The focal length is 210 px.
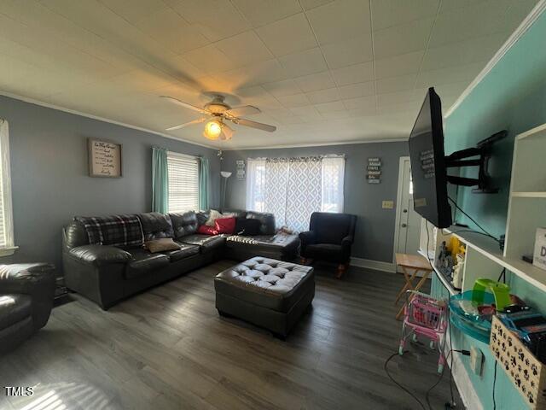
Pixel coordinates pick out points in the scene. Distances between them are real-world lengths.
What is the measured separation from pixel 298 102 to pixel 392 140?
93.1 inches

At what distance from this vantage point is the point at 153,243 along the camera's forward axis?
315 centimetres

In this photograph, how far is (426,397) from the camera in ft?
4.94

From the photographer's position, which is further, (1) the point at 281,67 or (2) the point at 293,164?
(2) the point at 293,164

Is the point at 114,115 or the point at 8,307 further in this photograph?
the point at 114,115

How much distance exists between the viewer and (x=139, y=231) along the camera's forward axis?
3.35 meters

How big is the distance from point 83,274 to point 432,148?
139 inches

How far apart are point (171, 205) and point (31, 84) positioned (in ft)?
8.57

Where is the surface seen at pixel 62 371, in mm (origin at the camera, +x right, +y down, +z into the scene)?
(-1565, 1241, 1600)

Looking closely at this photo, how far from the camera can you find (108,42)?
1.46 m

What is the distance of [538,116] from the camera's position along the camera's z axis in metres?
1.02

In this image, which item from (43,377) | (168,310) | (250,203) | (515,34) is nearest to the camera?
(515,34)

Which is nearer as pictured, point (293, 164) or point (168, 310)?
point (168, 310)

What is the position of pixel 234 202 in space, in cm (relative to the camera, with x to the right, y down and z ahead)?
(-98, -5, 545)

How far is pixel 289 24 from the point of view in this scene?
1253mm

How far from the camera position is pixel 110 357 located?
5.74ft

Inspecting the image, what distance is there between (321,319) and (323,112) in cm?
241

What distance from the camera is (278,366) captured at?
5.66 ft

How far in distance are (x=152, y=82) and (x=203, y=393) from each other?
2.58m

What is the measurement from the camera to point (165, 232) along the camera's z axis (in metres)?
3.71

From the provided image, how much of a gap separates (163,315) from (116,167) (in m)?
2.49

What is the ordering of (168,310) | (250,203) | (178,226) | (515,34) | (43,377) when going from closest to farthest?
(515,34)
(43,377)
(168,310)
(178,226)
(250,203)

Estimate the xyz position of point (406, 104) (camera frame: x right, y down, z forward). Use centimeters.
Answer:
(144, -108, 232)
